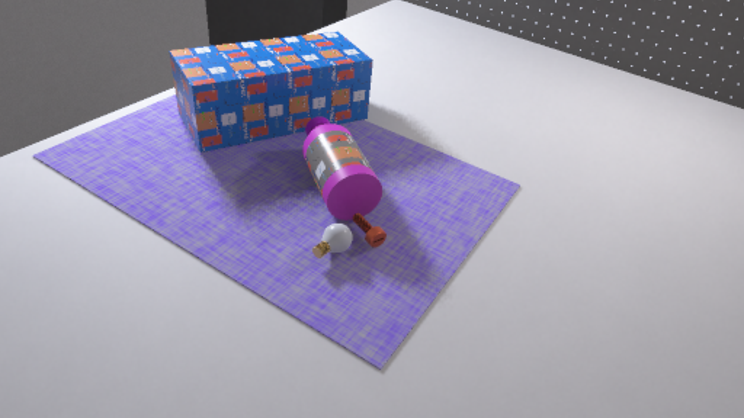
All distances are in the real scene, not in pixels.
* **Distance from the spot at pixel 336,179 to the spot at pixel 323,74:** 0.176 m
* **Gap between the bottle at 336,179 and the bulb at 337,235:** 0.022 m
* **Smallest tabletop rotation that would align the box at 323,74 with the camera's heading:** 56°
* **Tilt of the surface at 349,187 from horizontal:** 90°
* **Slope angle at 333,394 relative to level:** 0°
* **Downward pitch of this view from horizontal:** 39°
